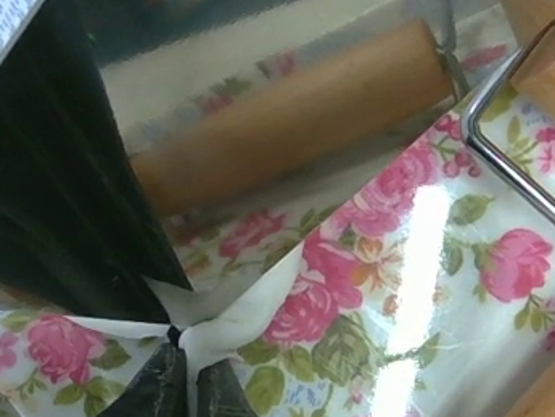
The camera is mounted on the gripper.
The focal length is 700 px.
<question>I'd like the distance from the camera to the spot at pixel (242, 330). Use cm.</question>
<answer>14.8 centimetres.</answer>
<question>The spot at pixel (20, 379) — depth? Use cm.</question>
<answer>14.9 centimetres.</answer>
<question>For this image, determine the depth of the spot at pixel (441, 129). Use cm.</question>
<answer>15.1 centimetres.</answer>
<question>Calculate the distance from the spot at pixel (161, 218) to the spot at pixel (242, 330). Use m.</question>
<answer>0.038 metres.</answer>
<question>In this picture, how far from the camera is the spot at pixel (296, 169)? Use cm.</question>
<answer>12.7 centimetres.</answer>
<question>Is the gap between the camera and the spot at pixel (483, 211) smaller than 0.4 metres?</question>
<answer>Yes.</answer>
